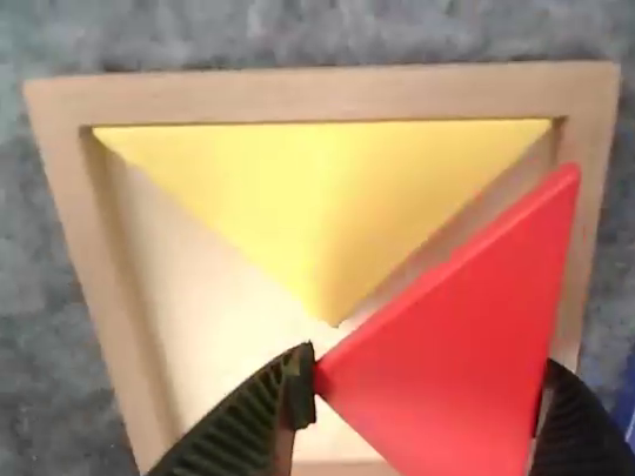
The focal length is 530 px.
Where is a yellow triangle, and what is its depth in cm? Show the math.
Position in the image: (331, 199)
Endpoints: (322, 122), (326, 322)
Apparent size = sqrt((326 - 322)^2 + (322 - 122)^2) = 200 px
Real size: about 4.6 cm
Distance = focal length * real size / apparent size = 530 * 4.6 / 200 = 12.2 cm
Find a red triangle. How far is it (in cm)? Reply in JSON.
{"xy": [459, 364], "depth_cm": 11.1}
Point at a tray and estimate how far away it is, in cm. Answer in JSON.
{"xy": [318, 92], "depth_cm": 10.9}
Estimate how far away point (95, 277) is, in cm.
13.1
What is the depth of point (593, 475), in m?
0.09
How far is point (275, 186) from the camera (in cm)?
11.6
